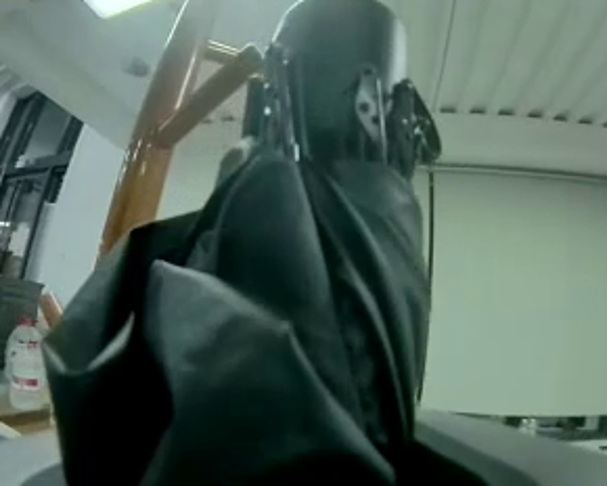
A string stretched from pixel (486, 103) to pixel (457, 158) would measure 0.49 m.
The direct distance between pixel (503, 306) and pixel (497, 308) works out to 0.05 m.
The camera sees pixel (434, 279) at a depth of 2.41 m.
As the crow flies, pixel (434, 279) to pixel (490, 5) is 1.89 m.
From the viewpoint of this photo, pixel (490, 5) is 1.41 m away.
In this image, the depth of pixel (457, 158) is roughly 2.48 m.
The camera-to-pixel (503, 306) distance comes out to 2.26 m.
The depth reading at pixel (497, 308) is 2.27 m.
